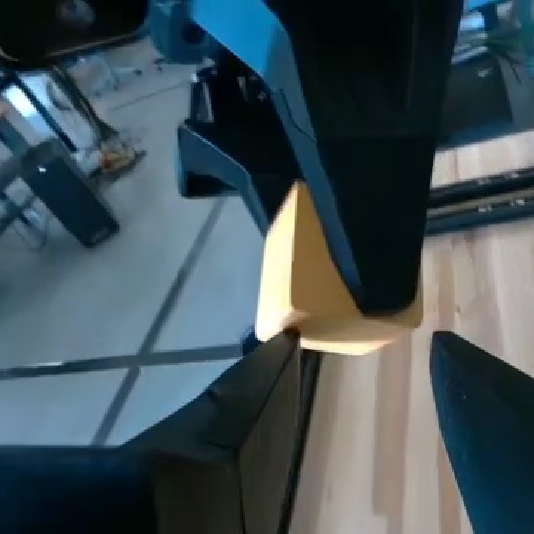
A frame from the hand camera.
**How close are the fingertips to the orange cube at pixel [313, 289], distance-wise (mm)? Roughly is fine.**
~24 mm

